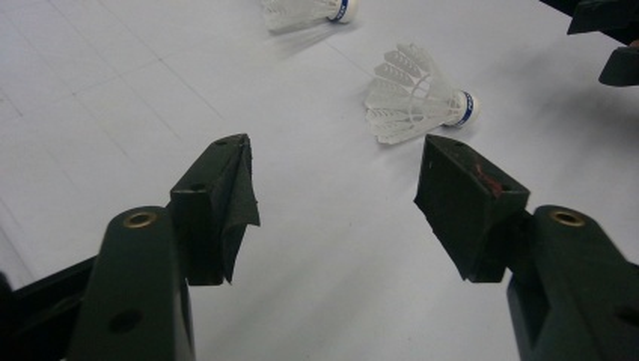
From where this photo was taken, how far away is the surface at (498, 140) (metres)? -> 0.251m
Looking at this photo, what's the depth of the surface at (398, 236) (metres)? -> 0.193m
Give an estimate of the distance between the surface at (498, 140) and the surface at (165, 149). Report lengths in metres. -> 0.238m
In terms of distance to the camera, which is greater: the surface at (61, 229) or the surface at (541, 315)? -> The surface at (61, 229)
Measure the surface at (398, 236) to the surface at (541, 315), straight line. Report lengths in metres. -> 0.126m
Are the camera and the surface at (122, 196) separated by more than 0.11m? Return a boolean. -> True
